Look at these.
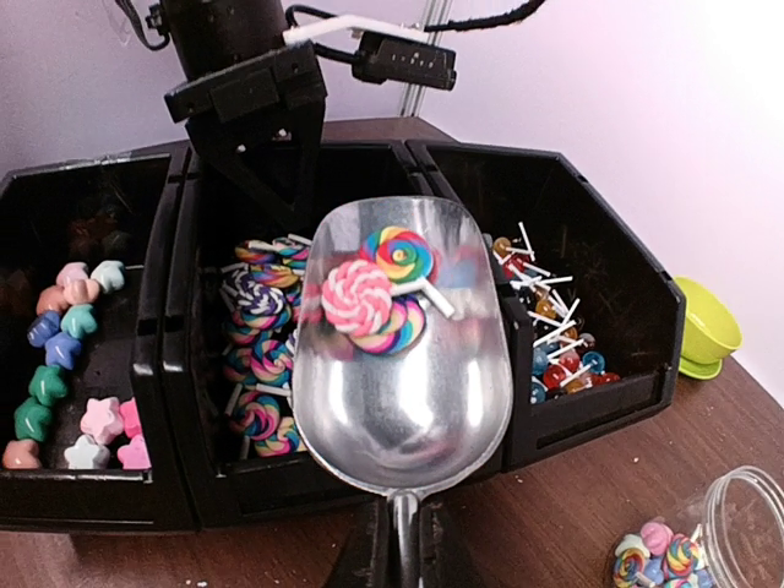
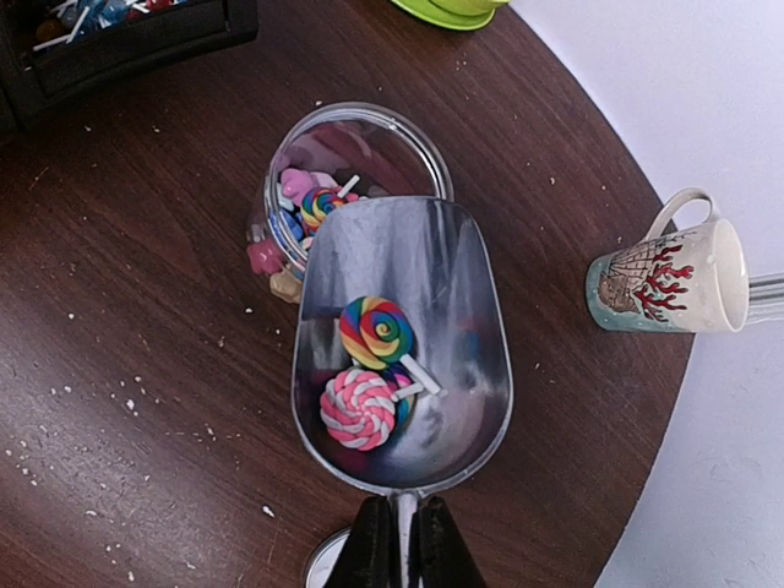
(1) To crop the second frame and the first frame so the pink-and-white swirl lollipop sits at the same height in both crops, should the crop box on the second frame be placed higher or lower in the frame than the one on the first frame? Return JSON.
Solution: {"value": "lower"}
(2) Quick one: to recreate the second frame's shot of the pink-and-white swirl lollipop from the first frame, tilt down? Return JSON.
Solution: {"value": "no"}
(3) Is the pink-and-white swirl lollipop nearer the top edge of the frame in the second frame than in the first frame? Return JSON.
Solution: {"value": "no"}
